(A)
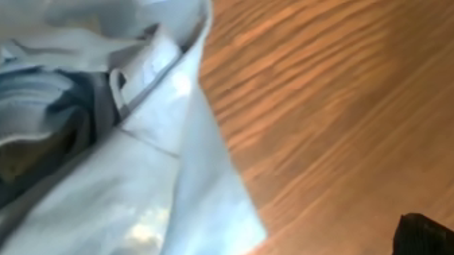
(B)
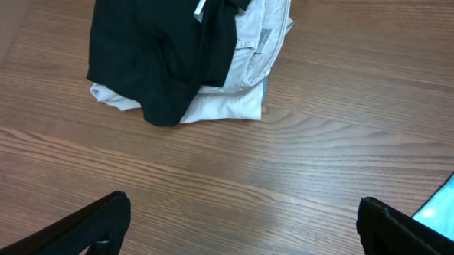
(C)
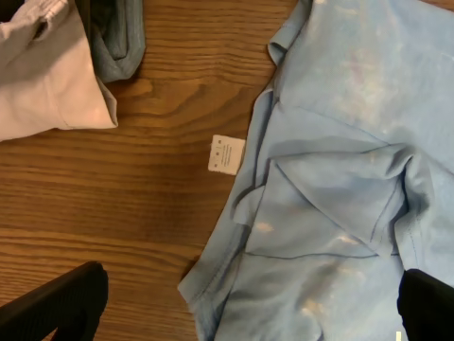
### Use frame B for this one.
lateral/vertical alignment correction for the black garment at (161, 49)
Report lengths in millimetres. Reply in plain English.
The end effector points straight at the black garment at (161, 49) after shifting 97 mm left and 17 mm up.

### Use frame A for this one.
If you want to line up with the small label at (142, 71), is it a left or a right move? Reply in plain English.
The lateral correction needed for the small label at (142, 71) is to the left.

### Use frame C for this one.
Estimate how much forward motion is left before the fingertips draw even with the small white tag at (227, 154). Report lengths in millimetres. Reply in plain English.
The axial distance from the jaws to the small white tag at (227, 154) is 138 mm.

